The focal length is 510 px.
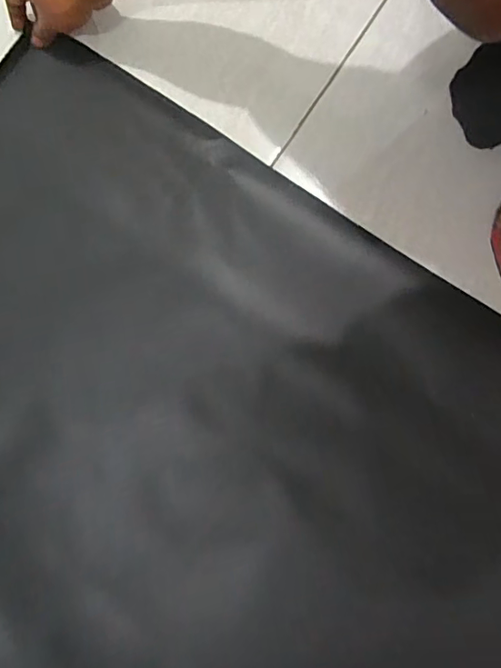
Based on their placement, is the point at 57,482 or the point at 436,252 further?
the point at 57,482

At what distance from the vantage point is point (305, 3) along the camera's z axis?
49.3cm

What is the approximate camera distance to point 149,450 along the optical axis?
0.56 meters

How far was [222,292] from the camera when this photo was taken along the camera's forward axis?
20.61 inches

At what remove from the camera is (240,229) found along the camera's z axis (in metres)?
0.51

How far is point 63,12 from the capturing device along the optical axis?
16.92 inches

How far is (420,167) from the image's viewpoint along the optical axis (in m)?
0.50

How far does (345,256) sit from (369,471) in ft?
0.65

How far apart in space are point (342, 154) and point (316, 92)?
7.4 cm

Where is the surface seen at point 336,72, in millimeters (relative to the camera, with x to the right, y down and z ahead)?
(94, -282, 492)

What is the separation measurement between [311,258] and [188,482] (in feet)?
0.79

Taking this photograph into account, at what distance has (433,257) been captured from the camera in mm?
508

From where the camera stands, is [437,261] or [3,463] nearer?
[437,261]

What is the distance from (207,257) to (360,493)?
25.9cm

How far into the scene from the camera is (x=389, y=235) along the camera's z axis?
20.04 inches

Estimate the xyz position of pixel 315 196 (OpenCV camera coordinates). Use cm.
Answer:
(6.8, -14.7, 51.0)

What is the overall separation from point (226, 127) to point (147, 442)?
1.067 feet

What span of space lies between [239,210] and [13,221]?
0.779 ft

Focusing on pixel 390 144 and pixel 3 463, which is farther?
pixel 3 463

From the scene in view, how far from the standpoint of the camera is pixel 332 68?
1.614ft

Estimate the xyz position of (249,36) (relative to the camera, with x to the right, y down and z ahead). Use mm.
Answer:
(-1, -327, 494)
